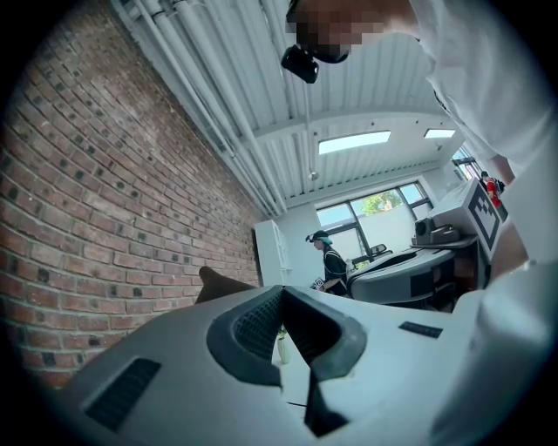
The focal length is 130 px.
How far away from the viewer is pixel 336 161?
245.1cm

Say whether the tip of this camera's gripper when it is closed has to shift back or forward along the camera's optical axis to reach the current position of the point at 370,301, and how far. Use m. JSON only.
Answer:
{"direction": "back", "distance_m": 0.019}

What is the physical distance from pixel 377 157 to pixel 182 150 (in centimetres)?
349.2

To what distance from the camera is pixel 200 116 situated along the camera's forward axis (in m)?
1.023

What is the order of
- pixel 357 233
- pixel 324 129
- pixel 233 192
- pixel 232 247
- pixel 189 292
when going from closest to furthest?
pixel 189 292
pixel 232 247
pixel 233 192
pixel 324 129
pixel 357 233

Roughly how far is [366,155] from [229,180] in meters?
2.759

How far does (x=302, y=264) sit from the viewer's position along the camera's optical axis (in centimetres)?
275.8

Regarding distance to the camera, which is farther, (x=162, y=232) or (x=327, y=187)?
(x=327, y=187)

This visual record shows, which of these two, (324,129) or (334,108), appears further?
(324,129)

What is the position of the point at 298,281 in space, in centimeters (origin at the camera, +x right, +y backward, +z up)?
(39.2, -264.3, -126.9)

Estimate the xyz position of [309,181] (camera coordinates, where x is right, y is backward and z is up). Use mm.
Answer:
(663, -2908, 934)

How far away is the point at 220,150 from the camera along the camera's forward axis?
143.6cm

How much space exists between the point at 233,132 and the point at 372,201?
141.77 inches

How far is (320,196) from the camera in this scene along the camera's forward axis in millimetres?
3164

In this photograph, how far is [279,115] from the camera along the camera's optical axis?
1.461m

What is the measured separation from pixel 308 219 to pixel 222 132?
246.9 cm

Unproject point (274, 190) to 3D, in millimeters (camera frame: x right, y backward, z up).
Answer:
(-102, -2225, 551)

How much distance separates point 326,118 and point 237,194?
4.993 ft

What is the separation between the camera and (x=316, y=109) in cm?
141.3

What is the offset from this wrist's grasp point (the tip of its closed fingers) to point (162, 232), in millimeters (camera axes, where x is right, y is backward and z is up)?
(-605, -429, 3)

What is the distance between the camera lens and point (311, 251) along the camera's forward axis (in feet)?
9.268

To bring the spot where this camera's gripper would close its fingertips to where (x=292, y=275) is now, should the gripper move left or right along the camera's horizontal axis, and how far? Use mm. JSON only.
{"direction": "right", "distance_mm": 259}

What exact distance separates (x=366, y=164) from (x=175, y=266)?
362.8cm

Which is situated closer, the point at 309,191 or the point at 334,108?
the point at 334,108

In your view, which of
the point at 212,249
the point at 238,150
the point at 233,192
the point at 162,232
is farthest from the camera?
the point at 233,192

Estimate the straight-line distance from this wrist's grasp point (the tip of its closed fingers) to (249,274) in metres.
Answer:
1.398

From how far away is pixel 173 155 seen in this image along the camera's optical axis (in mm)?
690
